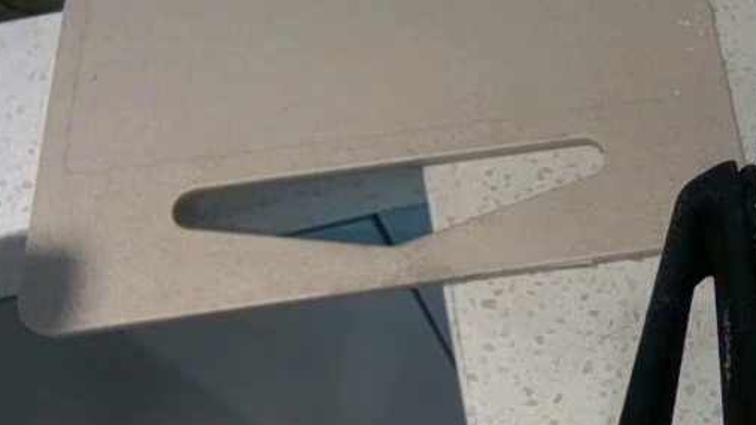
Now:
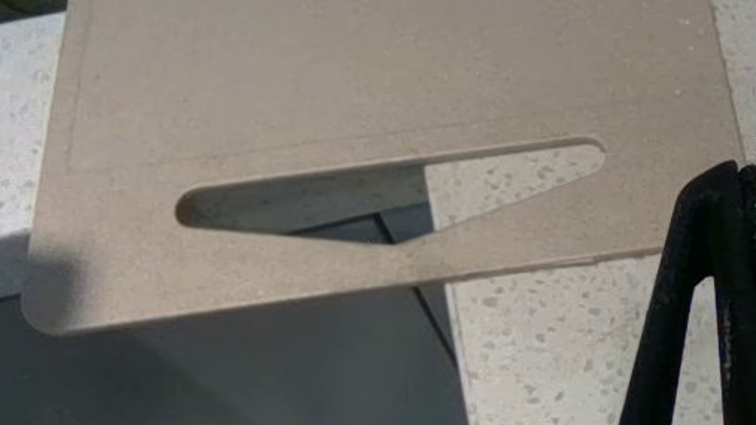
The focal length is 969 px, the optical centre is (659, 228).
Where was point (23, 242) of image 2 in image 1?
[19, 243]
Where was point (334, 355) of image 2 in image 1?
[332, 356]
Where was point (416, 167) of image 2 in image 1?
[415, 168]
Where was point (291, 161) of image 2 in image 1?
[289, 162]
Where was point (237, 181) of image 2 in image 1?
[235, 182]
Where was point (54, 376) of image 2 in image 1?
[51, 377]
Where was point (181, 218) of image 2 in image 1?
[178, 219]
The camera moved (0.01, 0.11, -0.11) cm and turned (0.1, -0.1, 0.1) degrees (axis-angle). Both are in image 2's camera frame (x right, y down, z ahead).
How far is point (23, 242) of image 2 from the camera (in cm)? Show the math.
Match in image 1: (19, 243)
Lens distortion: small
Corrected for the turn = (19, 243) rotated by (-0.1, 0.1, -0.1) degrees = (21, 246)
Disparity in y = 246 - 242 = 4 px, too small to triangulate
Depth: about 33.5 cm
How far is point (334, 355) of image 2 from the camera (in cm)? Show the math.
Match in image 1: (332, 356)
Lens distortion: small
Corrected for the turn = (332, 356) rotated by (-0.1, 0.1, -0.1) degrees = (334, 358)
Disparity in y = 358 - 355 = 3 px, too small to triangulate
Depth: about 49.7 cm
